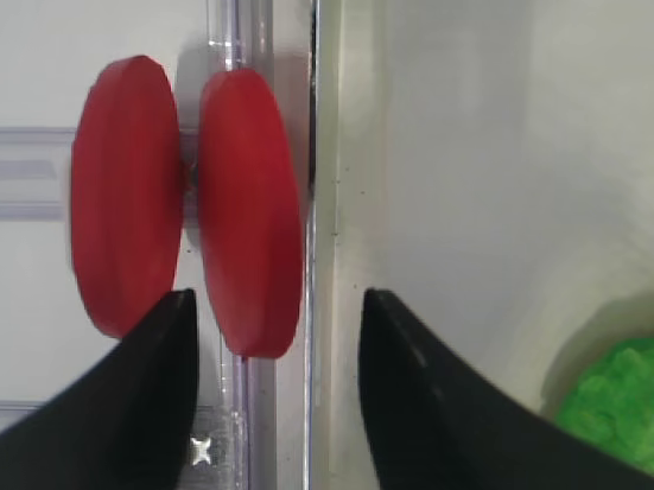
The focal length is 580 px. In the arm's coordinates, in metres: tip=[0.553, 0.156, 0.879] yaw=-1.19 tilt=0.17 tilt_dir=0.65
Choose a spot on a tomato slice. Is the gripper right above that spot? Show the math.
Tomato slice: at (248, 216)
Spot straight below the gripper: (282, 283)
Offset right in the picture ≈ -0.008 m
Offset up in the picture ≈ 0.015 m
Picture right, in the arm's axes = (cos(yaw), sin(yaw)) = (cos(-1.19), sin(-1.19)) = (0.372, -0.928)
Picture up, in the arm's axes = (-sin(yaw), cos(yaw)) = (0.928, 0.372)
Move = offset right × picture right + offset up × picture up = -0.008 × (0.372, -0.928) + 0.015 × (0.928, 0.372) = (0.011, 0.013) m
Target = tip + move = (0.553, 0.156) + (0.011, 0.013) = (0.564, 0.169) m
Distance to move = √(0.011² + 0.013²) = 0.017 m
Lined up (within 0.02 m)? 0.017 < 0.02, so yes
